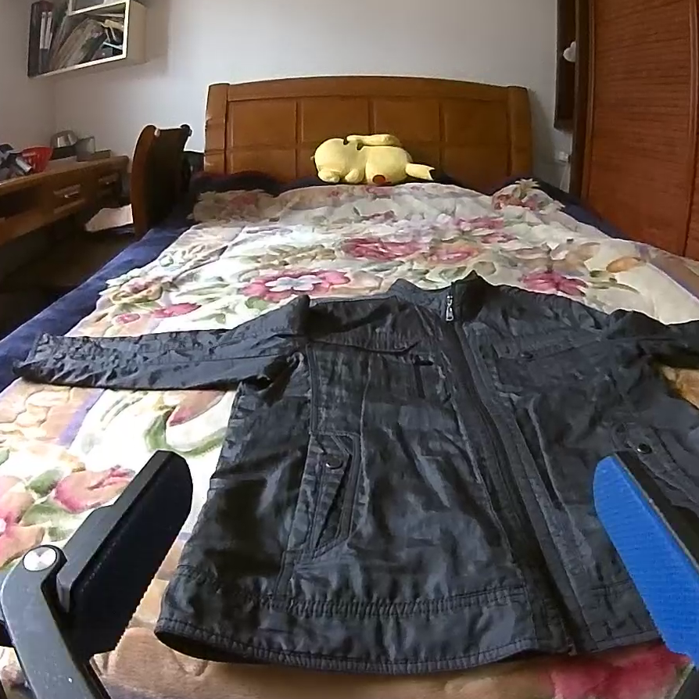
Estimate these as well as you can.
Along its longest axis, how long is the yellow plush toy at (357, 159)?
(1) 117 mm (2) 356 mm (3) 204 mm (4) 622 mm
(2)
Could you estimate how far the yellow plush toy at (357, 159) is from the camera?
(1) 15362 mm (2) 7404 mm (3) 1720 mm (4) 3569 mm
(3)
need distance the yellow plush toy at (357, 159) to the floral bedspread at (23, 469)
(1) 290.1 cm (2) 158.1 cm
(2)
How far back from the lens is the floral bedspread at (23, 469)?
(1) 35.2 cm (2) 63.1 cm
(1)
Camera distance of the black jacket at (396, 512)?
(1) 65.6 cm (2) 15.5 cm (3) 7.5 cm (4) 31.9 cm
(4)
